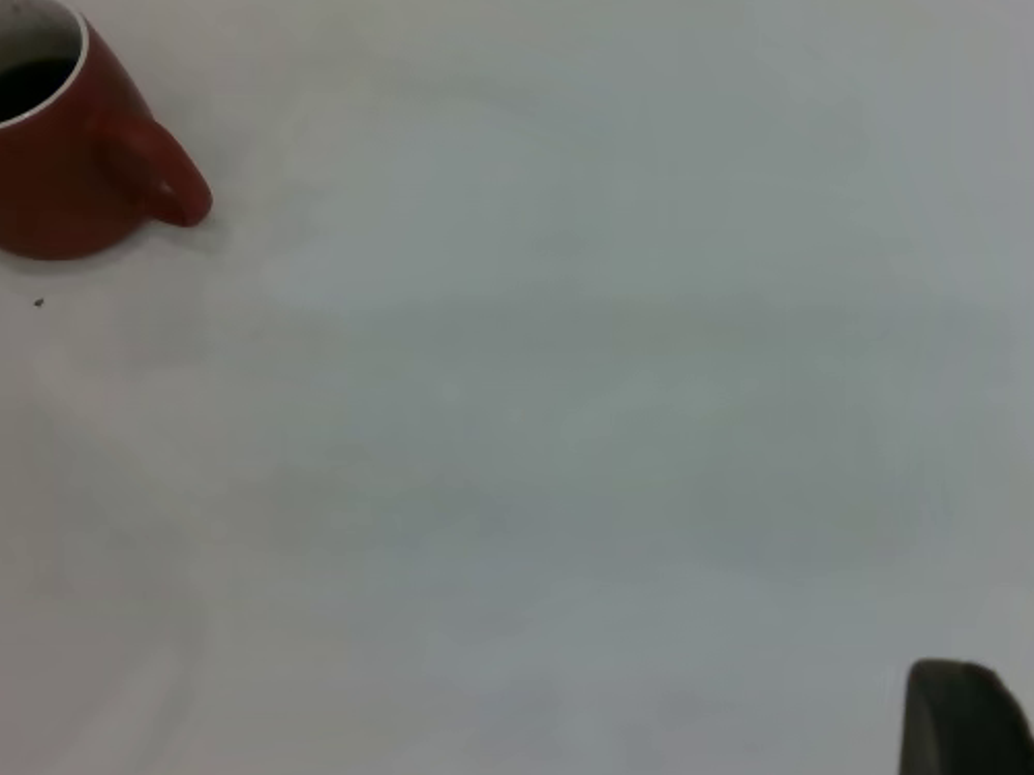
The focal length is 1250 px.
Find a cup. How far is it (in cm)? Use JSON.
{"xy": [44, 164], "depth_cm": 52.7}
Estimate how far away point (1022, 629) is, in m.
0.490
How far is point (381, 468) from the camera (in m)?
0.527
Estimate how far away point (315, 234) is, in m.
0.587
